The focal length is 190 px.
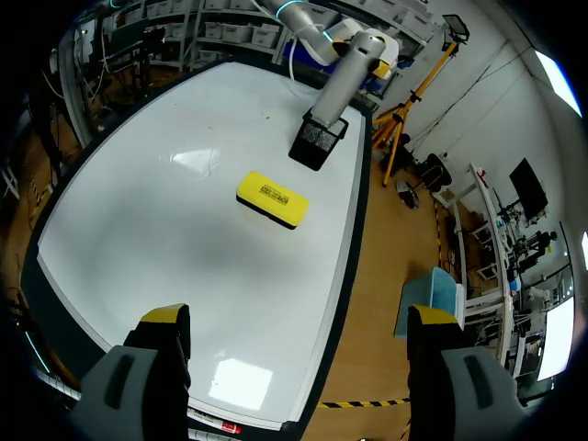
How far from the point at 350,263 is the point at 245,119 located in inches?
14.95

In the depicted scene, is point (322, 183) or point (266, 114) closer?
point (322, 183)

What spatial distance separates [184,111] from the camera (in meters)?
0.34

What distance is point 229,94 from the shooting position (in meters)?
0.42

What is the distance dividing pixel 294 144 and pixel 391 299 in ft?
4.31

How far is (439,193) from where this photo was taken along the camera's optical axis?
210.0 cm

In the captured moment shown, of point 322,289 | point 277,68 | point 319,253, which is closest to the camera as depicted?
point 322,289

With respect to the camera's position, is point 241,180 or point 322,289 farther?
point 241,180

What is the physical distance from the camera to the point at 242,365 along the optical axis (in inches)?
7.69

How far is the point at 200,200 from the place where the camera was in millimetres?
275

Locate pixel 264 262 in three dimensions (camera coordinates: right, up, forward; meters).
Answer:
(-0.050, -0.053, 0.270)

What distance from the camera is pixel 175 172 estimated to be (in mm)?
280

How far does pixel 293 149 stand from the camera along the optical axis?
367 mm

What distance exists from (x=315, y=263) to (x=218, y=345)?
7.42 inches

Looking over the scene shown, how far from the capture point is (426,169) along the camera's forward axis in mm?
1402

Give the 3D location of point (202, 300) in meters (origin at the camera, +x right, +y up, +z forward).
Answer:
(-0.126, -0.099, 0.217)

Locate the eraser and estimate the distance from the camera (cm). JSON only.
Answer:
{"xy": [271, 198], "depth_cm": 29.2}

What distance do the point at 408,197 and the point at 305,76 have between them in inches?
65.26
